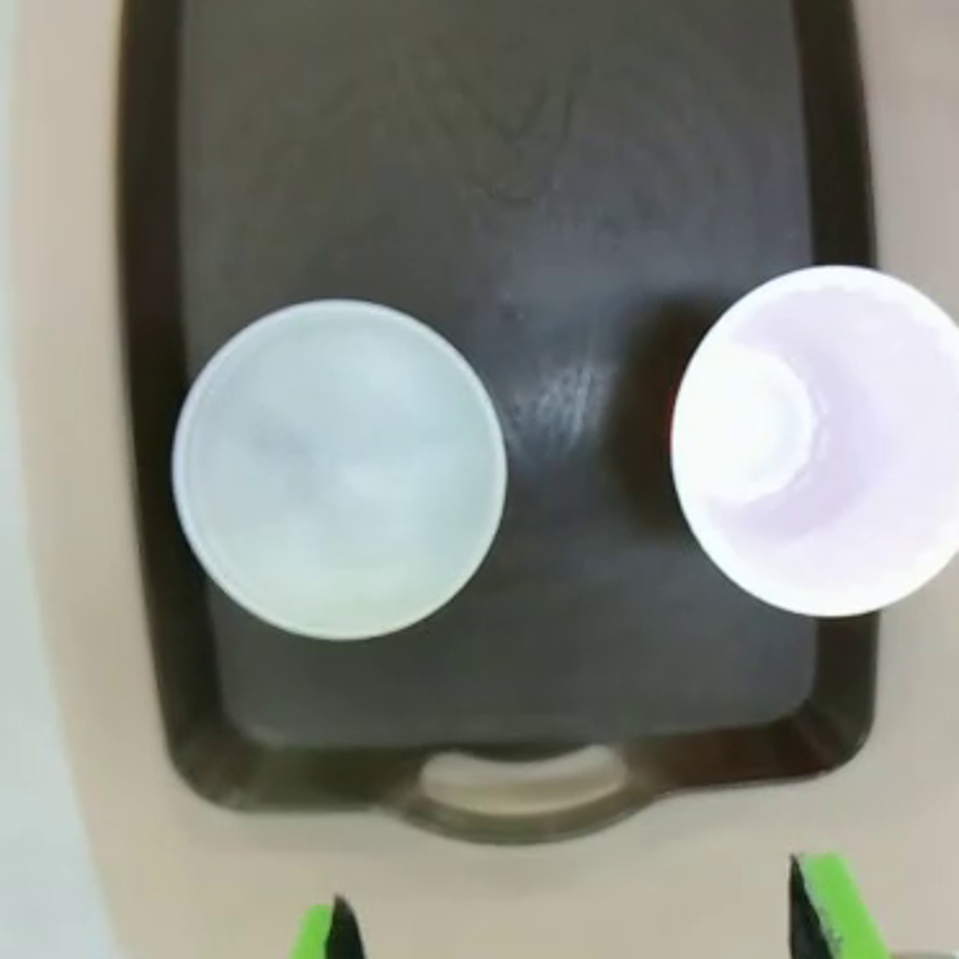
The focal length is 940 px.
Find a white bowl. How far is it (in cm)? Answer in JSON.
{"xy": [339, 467], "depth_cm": 35.3}
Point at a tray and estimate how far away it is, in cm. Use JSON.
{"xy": [550, 135], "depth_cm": 33.7}
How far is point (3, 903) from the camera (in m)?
1.276
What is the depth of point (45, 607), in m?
0.363
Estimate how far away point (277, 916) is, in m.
0.392
